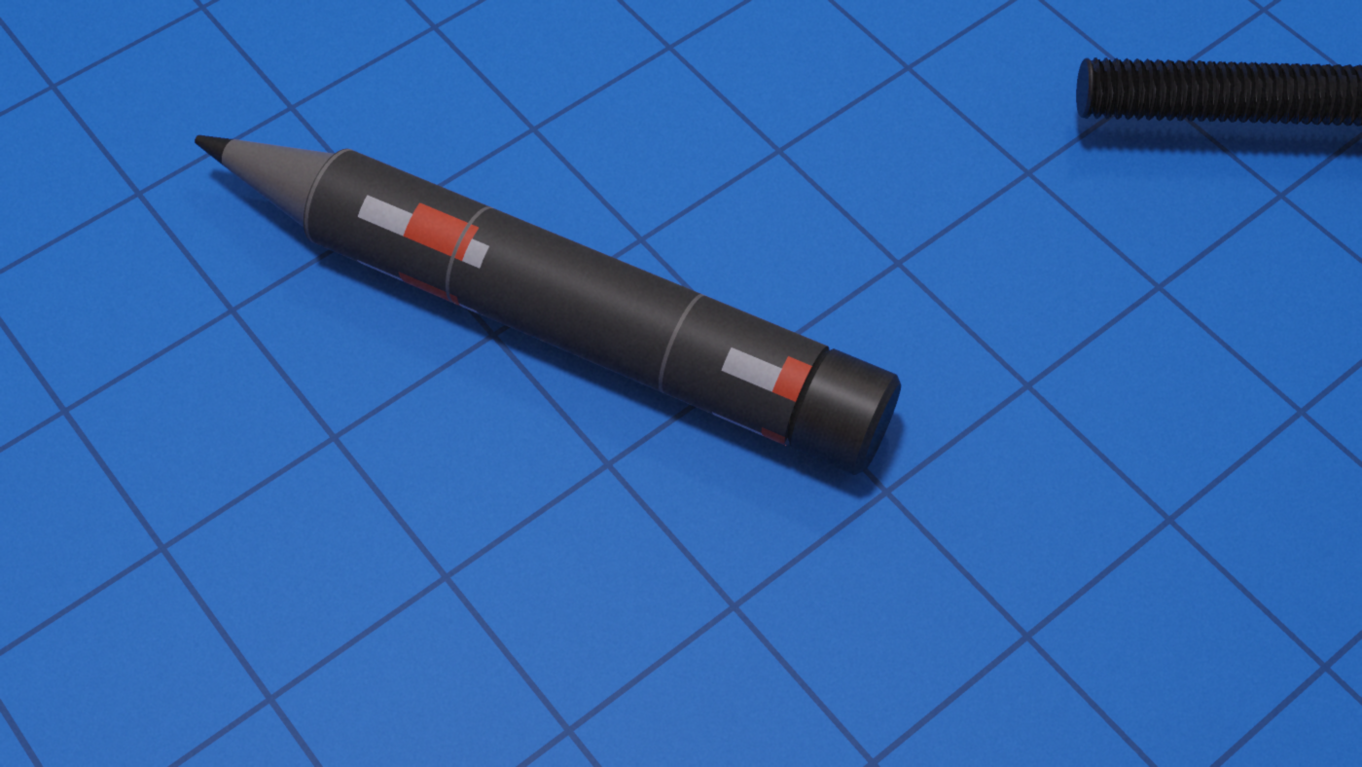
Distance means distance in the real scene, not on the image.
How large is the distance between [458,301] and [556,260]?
0.018 meters

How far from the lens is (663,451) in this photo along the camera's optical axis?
251 mm

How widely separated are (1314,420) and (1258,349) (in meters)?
0.014

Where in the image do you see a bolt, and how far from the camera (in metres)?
[1220, 91], 0.271 metres

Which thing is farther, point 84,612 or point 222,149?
point 222,149

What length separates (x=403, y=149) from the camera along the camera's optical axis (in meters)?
0.280

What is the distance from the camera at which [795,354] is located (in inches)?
9.52

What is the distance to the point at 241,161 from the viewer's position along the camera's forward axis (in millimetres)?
266

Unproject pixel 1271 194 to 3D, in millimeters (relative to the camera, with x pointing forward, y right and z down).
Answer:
(277, 96, -31)

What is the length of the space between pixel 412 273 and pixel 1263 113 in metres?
0.137

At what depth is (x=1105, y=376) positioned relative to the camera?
0.848ft

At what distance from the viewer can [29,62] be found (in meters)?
0.289

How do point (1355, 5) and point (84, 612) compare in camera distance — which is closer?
point (84, 612)

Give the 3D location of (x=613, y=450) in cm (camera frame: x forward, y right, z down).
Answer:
(25.1, -1.0, 1.0)

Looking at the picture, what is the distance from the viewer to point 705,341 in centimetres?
24.3

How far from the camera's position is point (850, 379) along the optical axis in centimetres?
24.0

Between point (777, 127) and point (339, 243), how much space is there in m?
0.075

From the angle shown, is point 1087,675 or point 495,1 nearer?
point 1087,675
